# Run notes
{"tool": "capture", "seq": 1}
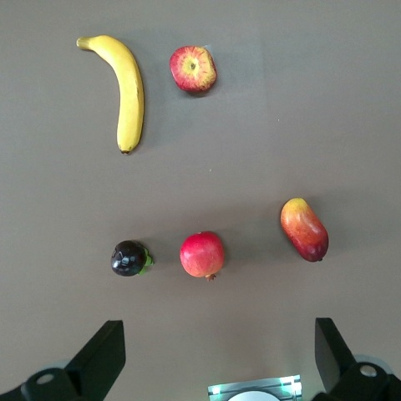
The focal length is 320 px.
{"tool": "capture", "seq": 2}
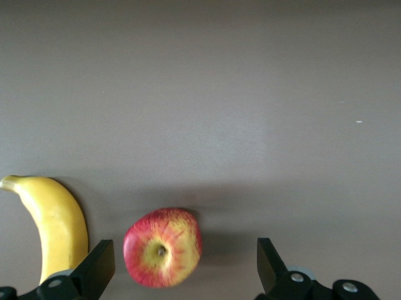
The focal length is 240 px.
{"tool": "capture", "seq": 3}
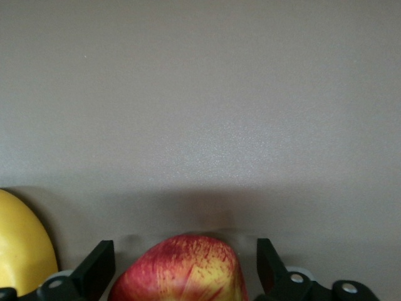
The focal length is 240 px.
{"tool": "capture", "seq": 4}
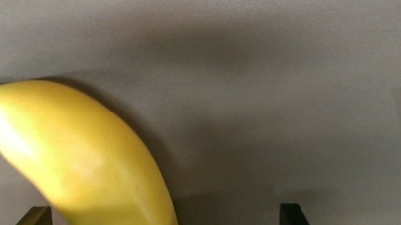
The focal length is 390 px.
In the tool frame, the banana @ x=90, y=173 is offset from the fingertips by 2.6 cm left, 2.7 cm up and 2.4 cm back.
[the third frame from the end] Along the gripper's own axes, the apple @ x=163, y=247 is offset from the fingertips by 2.4 cm left, 2.8 cm down and 5.1 cm forward.
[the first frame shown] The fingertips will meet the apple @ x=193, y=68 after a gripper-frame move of 6.4 cm left, 23.8 cm up and 34.4 cm forward.
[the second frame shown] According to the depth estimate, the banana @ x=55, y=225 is 23.8 cm from the camera.
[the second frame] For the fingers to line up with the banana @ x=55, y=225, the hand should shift 13.4 cm left.
